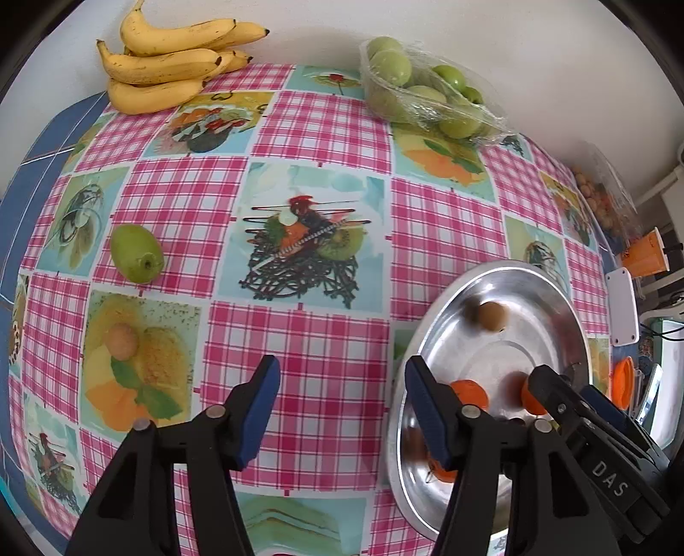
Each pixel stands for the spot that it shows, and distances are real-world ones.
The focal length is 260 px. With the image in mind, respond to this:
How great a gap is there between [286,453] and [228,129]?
27.8 cm

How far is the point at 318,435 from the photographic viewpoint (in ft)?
0.50

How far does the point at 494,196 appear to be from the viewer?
0.758 feet

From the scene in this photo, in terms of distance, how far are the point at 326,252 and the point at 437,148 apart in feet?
0.58

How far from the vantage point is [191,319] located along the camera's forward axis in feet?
0.52

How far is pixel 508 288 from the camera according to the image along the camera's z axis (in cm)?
18.8

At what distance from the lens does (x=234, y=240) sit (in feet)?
0.58

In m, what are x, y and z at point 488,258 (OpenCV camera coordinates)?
(0.133, -0.032, 0.210)

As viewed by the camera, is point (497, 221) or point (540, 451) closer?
point (540, 451)

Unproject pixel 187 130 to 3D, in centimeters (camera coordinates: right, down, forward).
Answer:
(-15.7, -16.7, 19.5)

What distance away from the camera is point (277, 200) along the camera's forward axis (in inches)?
7.48

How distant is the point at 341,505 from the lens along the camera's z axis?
0.459 ft

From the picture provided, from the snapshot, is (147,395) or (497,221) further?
(497,221)

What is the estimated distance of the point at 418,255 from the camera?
19.7cm

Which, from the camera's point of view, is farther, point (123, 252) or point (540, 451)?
point (123, 252)

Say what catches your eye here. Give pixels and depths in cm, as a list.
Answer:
- slick checked tablecloth (325, 376): 16.4 cm
- loose green fruit (137, 254): 13.2 cm

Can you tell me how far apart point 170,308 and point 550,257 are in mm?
373

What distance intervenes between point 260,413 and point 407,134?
27.9 cm
